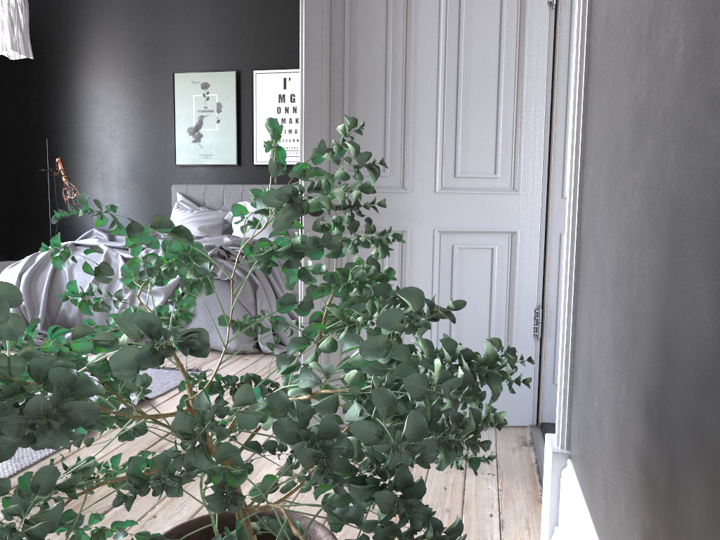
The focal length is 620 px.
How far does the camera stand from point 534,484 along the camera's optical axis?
7.38ft

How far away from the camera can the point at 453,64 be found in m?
2.69

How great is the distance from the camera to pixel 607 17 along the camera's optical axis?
133cm

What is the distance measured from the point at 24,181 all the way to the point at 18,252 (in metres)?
0.91

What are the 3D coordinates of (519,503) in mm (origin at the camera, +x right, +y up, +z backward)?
(538, -744, -2095)

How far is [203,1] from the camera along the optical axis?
7.15 meters

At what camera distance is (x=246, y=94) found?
23.5 ft

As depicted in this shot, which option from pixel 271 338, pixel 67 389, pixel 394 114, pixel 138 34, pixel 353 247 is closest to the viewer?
pixel 67 389

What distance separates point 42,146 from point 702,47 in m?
8.37

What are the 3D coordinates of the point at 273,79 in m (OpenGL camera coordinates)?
(-0.97, 2.29, -7.04)

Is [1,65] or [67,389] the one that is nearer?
[67,389]

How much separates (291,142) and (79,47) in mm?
2912

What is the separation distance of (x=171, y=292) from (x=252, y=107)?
335cm

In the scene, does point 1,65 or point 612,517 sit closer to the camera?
point 612,517

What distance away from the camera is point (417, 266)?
2.75 meters

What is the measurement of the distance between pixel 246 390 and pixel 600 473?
87 centimetres

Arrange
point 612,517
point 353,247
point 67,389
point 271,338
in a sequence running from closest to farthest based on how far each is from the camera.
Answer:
point 67,389 < point 353,247 < point 612,517 < point 271,338

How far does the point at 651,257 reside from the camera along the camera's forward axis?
0.92 meters

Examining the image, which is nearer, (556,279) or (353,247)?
(353,247)

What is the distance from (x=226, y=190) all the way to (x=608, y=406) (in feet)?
21.1

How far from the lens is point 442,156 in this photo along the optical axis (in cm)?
273

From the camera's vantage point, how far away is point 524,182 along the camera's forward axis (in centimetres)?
274

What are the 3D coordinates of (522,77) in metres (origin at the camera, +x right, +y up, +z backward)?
(0.70, 0.89, -2.70)
